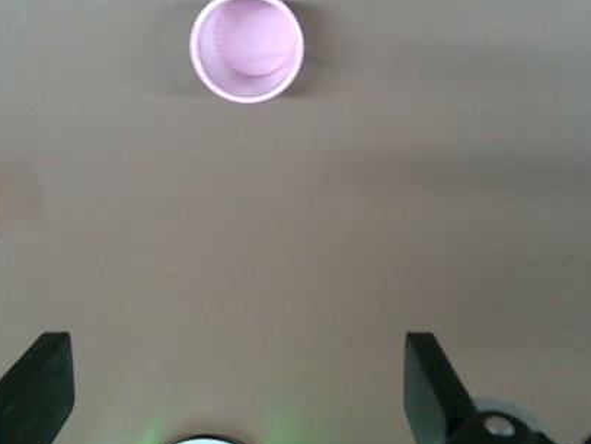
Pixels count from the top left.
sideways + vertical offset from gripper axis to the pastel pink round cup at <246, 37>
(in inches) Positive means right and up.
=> (-0.7, 5.6)
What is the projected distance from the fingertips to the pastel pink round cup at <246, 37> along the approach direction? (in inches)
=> 15.3
